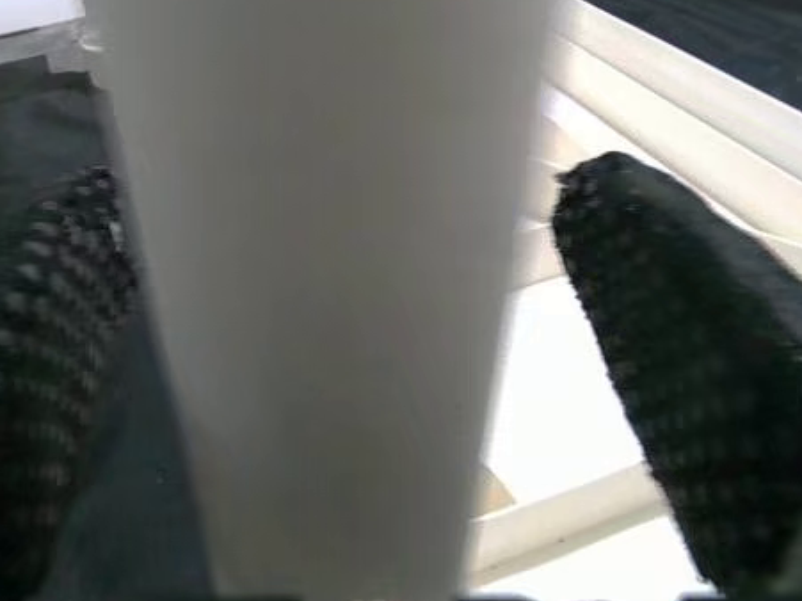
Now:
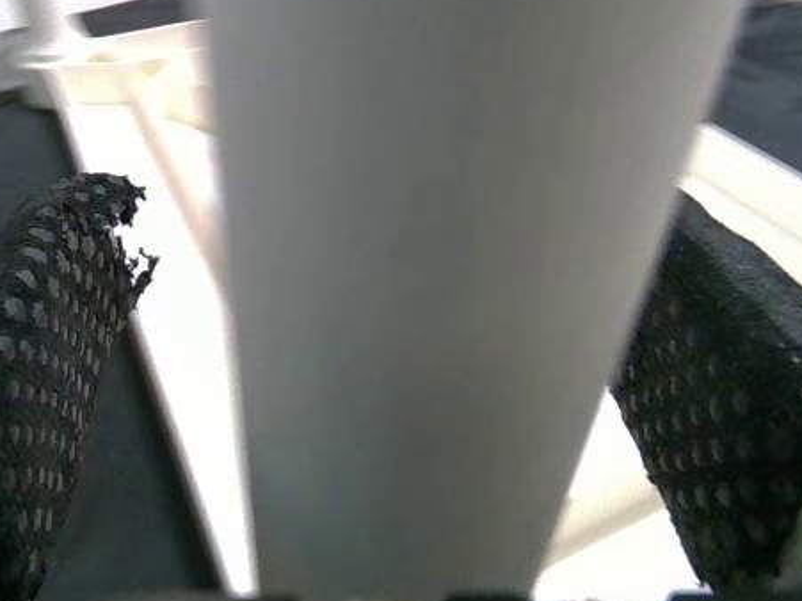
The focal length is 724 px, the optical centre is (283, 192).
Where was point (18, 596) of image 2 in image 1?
on the gripper
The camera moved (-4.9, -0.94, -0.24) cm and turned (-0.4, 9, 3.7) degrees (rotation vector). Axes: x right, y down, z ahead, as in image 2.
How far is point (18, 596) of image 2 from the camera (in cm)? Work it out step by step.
Match in image 1: it moves with the camera, so can't triangulate
Depth by eye ≈ 6.3 cm
